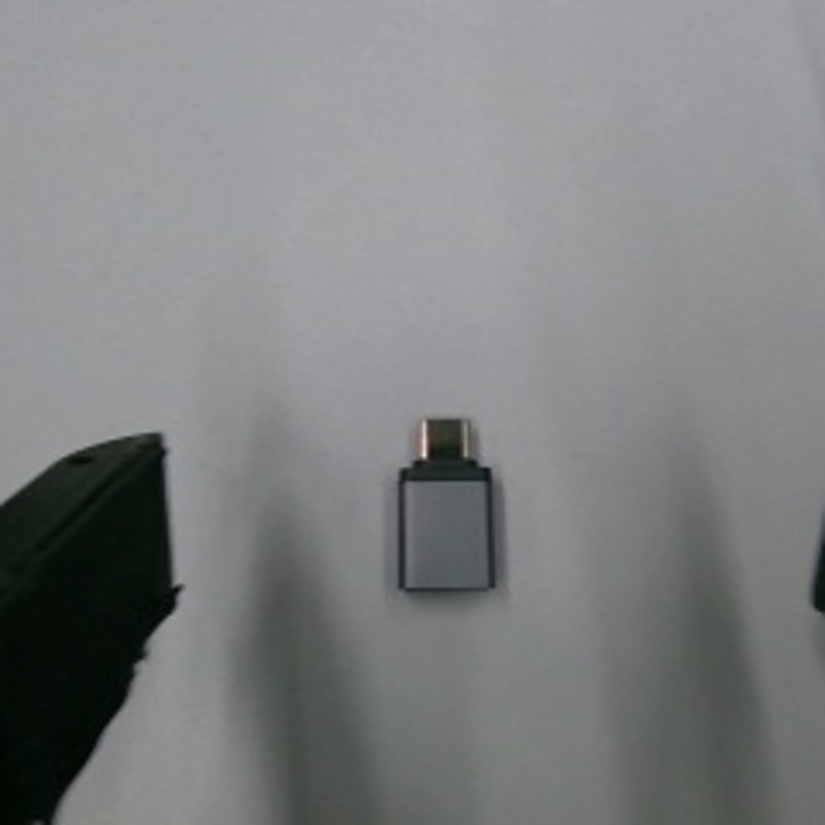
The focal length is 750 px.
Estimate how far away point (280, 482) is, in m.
0.121
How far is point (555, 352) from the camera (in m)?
0.126
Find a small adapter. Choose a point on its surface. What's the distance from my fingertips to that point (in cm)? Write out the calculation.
Where the fingertips would meet: pixel (477, 455), depth ≈ 11.2 cm
Small adapter: pixel (448, 507), depth ≈ 11.3 cm
Forward = object depth - fingertip depth = 11.3 - 11.2 = 0.1 cm
Right of the fingertips ≈ -0.4 cm
Down from the fingertips ≈ 0.8 cm
Distance = sqrt(forward^2 + right^2 + down^2) = sqrt(0.1^2 + (-0.4)^2 + 0.8^2) = 0.9 cm
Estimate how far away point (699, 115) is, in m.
0.137
